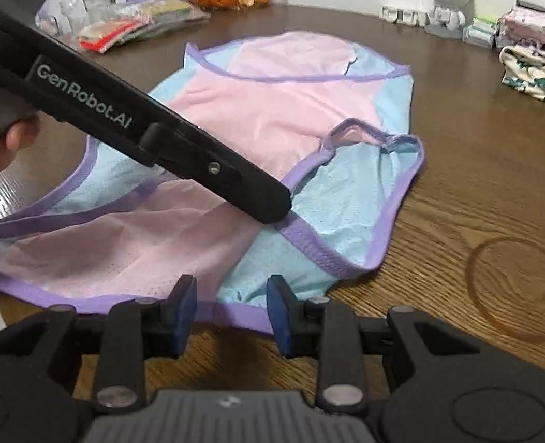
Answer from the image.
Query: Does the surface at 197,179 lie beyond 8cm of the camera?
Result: yep
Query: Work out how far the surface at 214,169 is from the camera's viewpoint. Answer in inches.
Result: I'd estimate 5.7in.
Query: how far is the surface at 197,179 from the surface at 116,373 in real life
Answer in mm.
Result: Estimated: 92mm.
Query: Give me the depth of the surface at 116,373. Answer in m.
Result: It's 0.063m away.
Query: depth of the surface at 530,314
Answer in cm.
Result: Close to 17.5cm.
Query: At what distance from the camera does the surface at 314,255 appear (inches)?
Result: The camera is 8.1in from the surface at 314,255.
